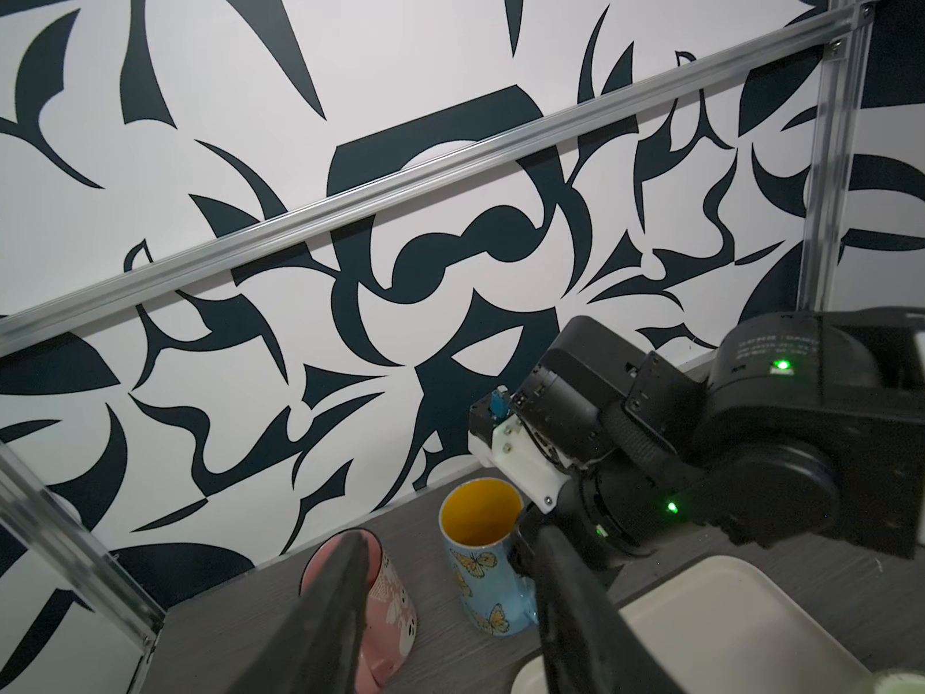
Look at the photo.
**What's the lateral misalignment of the mug near x=481, y=507 relative to the jaws?
a: right: 4.0 centimeters
b: left: 4.0 centimeters**
a

**Report the horizontal and vertical correction that brings the gripper in line with the cream plastic tray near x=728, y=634.
a: right: 25.6 centimeters / up: 29.8 centimeters
b: left: 25.6 centimeters / down: 29.8 centimeters
c: right: 25.6 centimeters / down: 29.8 centimeters
d: left: 25.6 centimeters / up: 29.8 centimeters**
c

**How far ahead along the tool axis is the cream plastic tray from the TCP?
a: 27.3 centimeters
b: 13.4 centimeters**
b

**The mug near x=481, y=507 — how far ahead of the fingertips along the approach axis?
a: 23.1 centimeters
b: 16.2 centimeters
c: 33.0 centimeters
d: 11.4 centimeters**
a

